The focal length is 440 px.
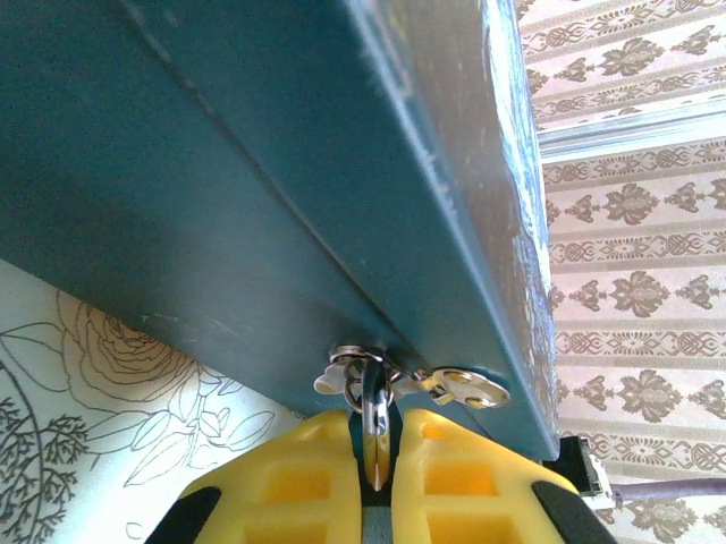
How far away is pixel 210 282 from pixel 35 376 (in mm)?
39

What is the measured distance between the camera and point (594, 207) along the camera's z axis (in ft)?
2.27

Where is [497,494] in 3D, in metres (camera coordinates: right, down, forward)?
(0.019, 0.032, 0.063)

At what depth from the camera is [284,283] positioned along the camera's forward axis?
6.9 centimetres

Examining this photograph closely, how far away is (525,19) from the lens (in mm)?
524

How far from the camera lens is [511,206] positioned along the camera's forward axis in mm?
82

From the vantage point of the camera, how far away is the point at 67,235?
68mm

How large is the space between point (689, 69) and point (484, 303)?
71.4 centimetres

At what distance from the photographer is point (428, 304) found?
0.07 meters

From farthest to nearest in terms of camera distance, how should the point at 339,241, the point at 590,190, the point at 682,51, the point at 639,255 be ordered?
1. the point at 590,190
2. the point at 639,255
3. the point at 682,51
4. the point at 339,241

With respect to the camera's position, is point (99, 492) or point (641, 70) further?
point (641, 70)

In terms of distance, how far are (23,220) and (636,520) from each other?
70.8 centimetres

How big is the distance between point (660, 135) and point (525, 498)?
0.78 meters

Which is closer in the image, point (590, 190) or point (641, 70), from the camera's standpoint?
point (641, 70)

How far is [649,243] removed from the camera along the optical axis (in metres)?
0.64

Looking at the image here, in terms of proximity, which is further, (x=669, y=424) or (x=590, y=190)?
(x=590, y=190)

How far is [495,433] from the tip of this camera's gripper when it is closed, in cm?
4.6

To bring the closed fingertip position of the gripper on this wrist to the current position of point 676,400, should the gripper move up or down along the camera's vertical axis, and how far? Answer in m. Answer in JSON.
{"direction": "down", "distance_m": 0.134}

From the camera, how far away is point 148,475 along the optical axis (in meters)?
0.10

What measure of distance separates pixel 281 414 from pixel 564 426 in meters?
0.60

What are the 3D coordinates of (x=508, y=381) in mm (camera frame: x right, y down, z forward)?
(28, 21, 86)

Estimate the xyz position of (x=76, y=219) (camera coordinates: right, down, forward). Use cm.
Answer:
(-4.2, -0.8, 6.4)

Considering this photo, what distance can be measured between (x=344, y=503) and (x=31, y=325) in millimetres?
65

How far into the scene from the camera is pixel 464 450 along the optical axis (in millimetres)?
73

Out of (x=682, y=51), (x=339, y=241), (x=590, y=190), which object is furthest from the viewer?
(x=590, y=190)

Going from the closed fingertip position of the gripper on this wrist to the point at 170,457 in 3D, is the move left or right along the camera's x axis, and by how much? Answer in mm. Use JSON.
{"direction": "left", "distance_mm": 49}

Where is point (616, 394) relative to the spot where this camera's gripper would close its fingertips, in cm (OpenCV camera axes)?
(34.4, 13.5, 51.3)
